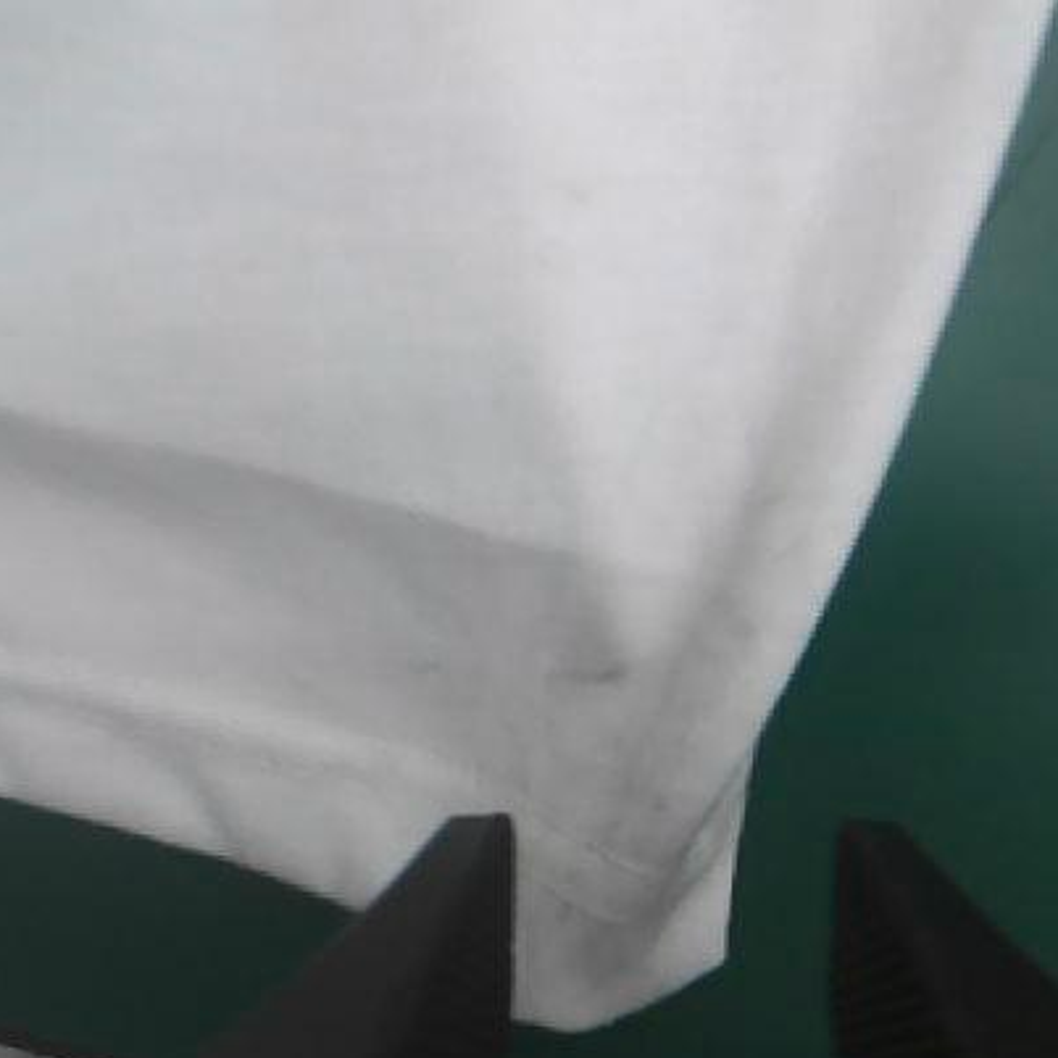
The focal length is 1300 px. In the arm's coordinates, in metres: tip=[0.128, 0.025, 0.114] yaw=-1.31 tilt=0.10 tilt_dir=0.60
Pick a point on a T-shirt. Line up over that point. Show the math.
T-shirt: at (401, 398)
Where the gripper would land: (679, 758)
Gap right in the picture ≈ -0.033 m
Gap up in the picture ≈ 0.042 m
Picture right, in the arm's axes = (cos(yaw), sin(yaw)) = (cos(-1.31), sin(-1.31)) = (0.258, -0.966)
Picture up, in the arm's axes = (-sin(yaw), cos(yaw)) = (0.966, 0.258)
Move = gap right · picture right + gap up · picture up = -0.033 · (0.258, -0.966) + 0.042 · (0.966, 0.258) = (0.032, 0.043) m
Target = tip + move = (0.128, 0.025) + (0.032, 0.043) = (0.160, 0.068) m
Length of the move = √(0.032² + 0.043²) = 0.054 m
Already lined up (within 0.02 m)? 0.054 ≥ 0.02, so no
